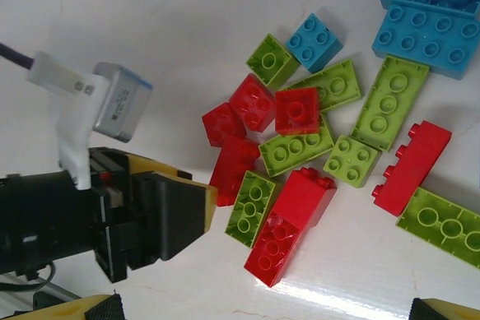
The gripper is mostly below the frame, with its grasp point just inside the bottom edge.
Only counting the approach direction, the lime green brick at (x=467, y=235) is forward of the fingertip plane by 10.7 cm.
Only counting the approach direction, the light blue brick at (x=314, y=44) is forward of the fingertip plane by 21.2 cm.
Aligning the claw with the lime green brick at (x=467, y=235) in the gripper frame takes 13.1 cm to the right and 4.4 cm down.
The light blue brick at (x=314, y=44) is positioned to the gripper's right.
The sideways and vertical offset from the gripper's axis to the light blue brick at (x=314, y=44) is 3.8 cm to the right and 6.6 cm up.
